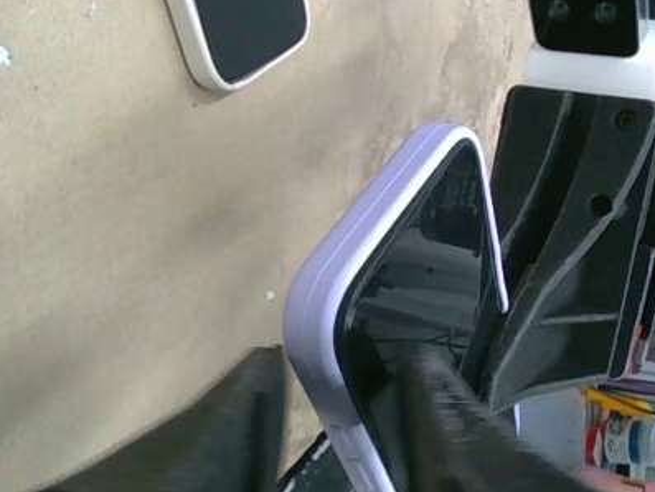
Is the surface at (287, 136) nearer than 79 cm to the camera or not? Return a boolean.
true
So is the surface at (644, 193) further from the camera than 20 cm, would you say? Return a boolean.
true
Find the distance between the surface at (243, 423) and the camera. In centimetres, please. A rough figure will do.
10 cm
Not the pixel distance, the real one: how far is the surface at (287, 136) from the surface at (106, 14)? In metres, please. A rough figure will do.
0.11 m
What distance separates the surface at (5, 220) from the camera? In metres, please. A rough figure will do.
0.22 m
